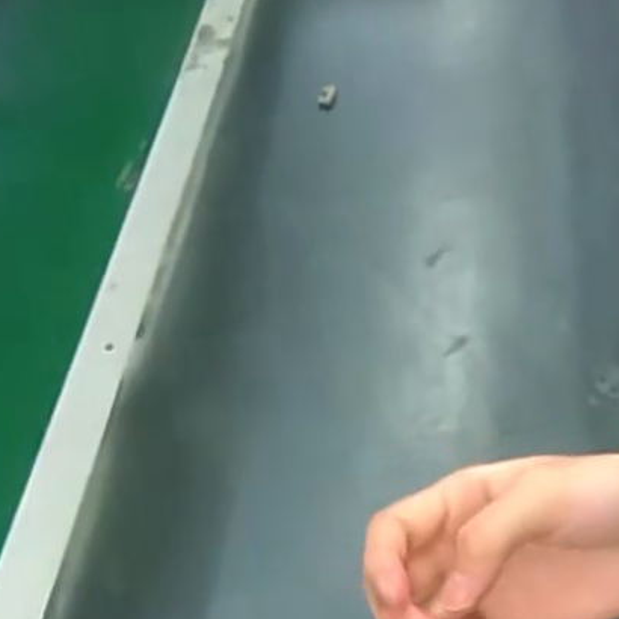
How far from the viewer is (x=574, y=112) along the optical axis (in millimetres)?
671

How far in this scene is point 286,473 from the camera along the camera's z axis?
0.500 m

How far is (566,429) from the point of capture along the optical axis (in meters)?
0.515

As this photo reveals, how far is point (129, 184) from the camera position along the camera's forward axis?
2.245ft

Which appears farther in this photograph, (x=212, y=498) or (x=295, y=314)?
(x=295, y=314)

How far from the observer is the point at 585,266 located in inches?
22.71

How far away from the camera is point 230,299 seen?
23.02 inches

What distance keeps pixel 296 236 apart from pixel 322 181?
0.208ft

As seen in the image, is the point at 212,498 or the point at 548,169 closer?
the point at 212,498

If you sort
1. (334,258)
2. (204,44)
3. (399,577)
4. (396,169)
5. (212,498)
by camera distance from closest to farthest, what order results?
1. (399,577)
2. (212,498)
3. (334,258)
4. (396,169)
5. (204,44)

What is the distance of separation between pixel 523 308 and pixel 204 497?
21.3 cm

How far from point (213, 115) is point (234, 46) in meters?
0.089

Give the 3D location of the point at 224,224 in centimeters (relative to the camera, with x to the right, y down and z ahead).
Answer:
(-5.5, -5.6, 64.4)

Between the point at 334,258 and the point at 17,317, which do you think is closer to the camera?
the point at 334,258

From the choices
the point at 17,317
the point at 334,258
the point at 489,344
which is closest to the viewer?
the point at 489,344

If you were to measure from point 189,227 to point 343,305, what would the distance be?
12.5 centimetres

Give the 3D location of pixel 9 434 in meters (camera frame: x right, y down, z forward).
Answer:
(-0.274, 0.114, 0.912)

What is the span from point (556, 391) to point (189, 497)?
7.96 inches

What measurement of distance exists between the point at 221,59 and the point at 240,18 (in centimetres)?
4.6

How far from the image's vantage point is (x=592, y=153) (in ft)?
2.089

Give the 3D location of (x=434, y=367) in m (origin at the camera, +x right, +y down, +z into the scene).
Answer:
(0.069, 0.032, 0.543)

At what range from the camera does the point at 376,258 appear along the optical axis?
0.609 meters

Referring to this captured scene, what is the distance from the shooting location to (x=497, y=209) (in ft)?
2.054
